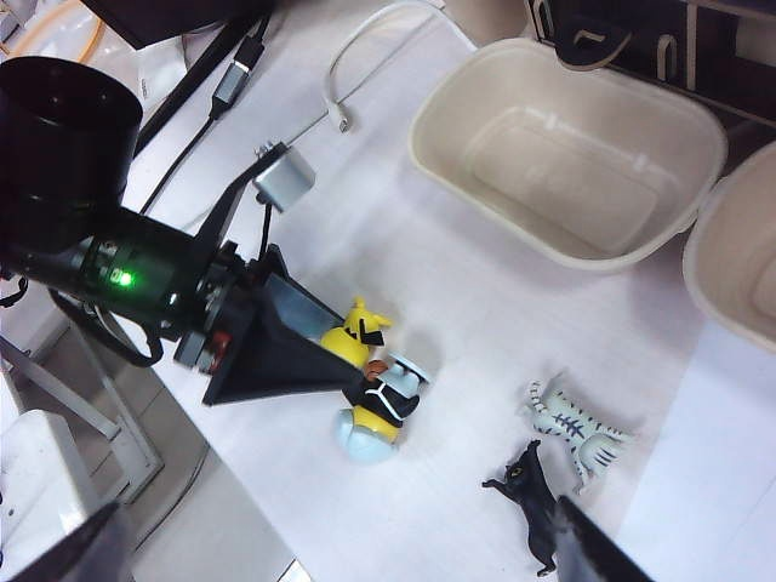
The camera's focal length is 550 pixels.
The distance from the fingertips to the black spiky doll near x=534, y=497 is 9 inches.
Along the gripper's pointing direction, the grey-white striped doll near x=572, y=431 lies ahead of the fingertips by 6 inches.
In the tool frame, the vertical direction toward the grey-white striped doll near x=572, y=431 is down.
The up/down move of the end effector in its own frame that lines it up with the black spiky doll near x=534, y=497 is 6 inches down.
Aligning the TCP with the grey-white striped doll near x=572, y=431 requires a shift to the right.
